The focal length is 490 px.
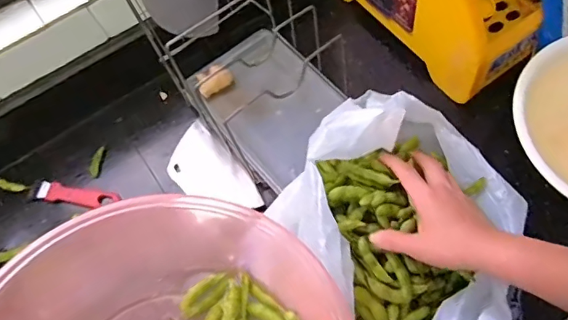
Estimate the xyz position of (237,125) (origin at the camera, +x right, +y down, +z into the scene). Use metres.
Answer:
(-0.061, -0.048, 0.674)

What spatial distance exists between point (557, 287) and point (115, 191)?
1.763 ft

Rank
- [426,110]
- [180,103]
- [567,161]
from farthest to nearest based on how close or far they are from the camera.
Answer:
[180,103]
[567,161]
[426,110]

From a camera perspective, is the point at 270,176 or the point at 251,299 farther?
the point at 270,176

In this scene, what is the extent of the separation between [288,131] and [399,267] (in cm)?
26.0

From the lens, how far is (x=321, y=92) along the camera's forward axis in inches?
26.37

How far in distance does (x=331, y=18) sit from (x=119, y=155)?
0.378m

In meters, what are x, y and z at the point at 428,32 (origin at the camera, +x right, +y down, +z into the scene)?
(0.187, -0.164, 0.611)

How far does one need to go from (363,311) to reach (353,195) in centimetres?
11.1

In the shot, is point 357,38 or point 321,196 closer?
point 321,196

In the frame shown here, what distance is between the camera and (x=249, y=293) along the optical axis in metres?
0.445

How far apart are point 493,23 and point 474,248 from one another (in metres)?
0.405

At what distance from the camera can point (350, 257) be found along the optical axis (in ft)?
1.550

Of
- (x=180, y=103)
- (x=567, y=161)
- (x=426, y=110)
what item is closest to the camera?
(x=426, y=110)

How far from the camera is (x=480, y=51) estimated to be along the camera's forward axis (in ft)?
1.784

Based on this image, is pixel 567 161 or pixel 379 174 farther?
pixel 567 161

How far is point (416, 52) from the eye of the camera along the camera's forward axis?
67.1cm

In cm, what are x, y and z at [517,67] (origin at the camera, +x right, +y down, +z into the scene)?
(31.7, -12.6, 63.6)

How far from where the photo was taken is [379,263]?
473mm

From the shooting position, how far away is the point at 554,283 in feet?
1.209

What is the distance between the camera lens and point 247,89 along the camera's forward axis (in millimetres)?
698

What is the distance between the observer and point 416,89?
69.6 cm

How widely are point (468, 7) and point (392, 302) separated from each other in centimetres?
32.4
